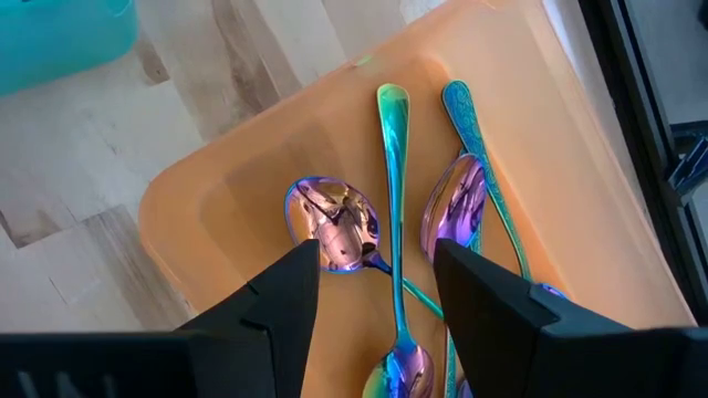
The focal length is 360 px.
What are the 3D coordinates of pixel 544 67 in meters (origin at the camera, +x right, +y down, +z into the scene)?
(0.132, -0.090, 0.247)

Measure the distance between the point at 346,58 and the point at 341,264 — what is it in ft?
0.37

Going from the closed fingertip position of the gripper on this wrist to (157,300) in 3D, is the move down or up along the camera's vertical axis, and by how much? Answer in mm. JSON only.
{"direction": "down", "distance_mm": 30}

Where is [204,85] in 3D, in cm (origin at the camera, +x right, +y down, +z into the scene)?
(-7.3, -5.5, 17.7)

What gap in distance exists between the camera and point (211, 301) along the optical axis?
0.18 metres

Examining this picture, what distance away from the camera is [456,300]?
0.09 meters

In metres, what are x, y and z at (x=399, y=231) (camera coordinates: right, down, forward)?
(0.026, 0.019, 0.202)

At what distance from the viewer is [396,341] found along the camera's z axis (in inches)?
7.65

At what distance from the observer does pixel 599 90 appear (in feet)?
0.86

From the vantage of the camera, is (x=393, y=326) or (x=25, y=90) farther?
(x=393, y=326)

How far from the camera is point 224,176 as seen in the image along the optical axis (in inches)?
7.08

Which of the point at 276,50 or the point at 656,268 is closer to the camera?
the point at 276,50

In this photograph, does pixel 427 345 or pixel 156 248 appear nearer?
pixel 156 248

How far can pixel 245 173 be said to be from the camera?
0.601 ft

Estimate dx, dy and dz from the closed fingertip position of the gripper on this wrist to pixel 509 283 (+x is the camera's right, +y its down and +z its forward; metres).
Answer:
(0.023, 0.000, -0.032)

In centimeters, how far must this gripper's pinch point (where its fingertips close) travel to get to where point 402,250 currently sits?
9.9

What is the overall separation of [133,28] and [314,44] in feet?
0.28

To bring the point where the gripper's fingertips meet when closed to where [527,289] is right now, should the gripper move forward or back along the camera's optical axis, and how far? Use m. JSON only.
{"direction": "back", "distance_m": 0.035}

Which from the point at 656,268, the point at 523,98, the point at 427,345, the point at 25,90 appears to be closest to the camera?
the point at 25,90

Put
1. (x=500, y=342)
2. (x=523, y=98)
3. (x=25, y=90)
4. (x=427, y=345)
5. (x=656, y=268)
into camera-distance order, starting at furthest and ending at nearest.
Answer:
(x=656, y=268) > (x=523, y=98) > (x=427, y=345) > (x=25, y=90) > (x=500, y=342)

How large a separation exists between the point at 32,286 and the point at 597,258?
33.6 centimetres

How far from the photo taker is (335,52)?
0.20 m

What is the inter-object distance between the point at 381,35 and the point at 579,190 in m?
0.18

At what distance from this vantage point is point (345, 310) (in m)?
0.20

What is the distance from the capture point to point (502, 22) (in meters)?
0.23

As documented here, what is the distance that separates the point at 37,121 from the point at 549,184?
289 mm

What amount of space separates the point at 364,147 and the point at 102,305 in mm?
149
